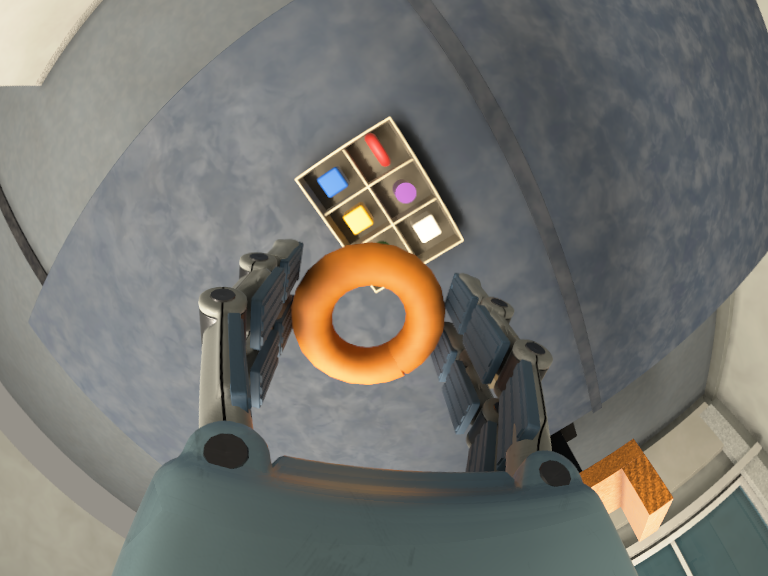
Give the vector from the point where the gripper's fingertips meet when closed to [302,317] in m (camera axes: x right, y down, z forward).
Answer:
(-0.031, 0.000, -0.004)

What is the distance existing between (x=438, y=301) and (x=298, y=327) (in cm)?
6.6

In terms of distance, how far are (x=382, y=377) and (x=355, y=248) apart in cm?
6.6

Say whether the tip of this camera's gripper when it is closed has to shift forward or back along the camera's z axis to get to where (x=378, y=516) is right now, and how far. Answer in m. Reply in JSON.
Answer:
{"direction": "back", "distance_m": 0.109}

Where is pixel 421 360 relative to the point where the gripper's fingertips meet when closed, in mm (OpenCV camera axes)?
(25, 23, 12)

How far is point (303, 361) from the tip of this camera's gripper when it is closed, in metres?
0.342

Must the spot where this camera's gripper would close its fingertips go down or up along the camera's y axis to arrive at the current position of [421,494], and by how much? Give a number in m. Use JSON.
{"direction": "down", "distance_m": 0.020}

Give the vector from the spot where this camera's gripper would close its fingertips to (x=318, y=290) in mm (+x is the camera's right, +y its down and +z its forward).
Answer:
(-23, -12, -8)

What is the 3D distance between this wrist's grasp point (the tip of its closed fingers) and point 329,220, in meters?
0.233

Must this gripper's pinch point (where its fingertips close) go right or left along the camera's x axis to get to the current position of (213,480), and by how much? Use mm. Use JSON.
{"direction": "left", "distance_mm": 19}

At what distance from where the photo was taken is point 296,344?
17.54 inches

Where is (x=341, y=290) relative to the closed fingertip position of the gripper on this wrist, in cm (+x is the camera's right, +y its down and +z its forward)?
(-1.3, -1.2, -0.6)

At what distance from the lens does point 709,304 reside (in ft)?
1.552

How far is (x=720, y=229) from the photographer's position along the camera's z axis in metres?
0.400

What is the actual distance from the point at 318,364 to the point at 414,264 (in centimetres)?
6.7

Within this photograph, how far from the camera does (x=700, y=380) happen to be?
168.7 cm

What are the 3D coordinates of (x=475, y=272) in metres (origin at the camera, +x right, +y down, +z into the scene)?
(0.119, -0.020, 0.414)

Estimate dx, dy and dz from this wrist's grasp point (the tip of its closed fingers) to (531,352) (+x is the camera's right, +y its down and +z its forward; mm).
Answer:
(54, 8, -50)

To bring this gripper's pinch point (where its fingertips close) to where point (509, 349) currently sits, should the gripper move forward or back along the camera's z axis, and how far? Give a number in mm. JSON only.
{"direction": "back", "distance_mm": 37}

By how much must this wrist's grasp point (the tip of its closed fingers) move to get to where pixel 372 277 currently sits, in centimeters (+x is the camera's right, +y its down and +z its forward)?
(0.1, -1.8, -0.7)
